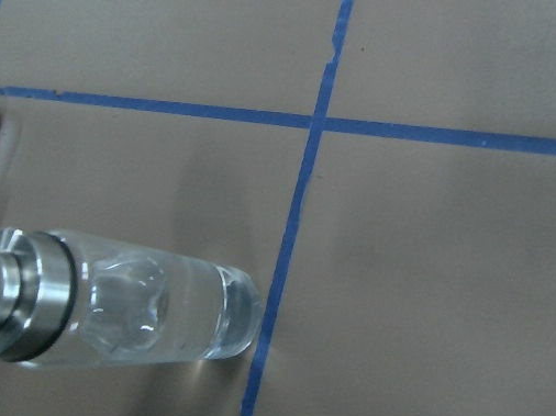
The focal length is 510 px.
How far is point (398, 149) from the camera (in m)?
0.330
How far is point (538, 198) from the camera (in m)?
0.293
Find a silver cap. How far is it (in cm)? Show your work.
Location: (28, 280)
Edge pixels: (27, 234), (27, 359)
Size in pixels = 359 - 234 = 125 px
Actual size: about 5.0 cm
Distance = focal length * actual size / size in pixels = 510 * 5.0 / 125 = 20.4 cm
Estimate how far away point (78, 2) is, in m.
0.480
